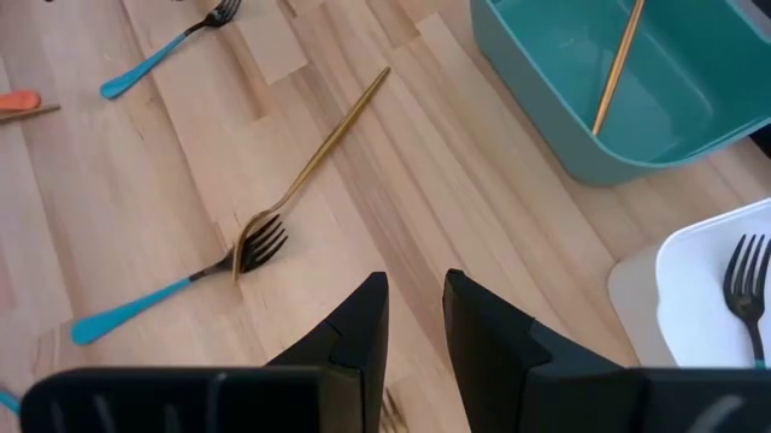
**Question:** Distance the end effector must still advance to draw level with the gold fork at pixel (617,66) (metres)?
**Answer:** 0.205 m

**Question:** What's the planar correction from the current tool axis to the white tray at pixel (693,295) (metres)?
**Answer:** 0.196 m right and 0.082 m down

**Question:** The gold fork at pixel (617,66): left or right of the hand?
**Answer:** right

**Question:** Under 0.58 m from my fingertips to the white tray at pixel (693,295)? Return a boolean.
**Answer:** true

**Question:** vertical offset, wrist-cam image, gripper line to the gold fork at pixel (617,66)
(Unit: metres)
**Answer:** 0.060 m up

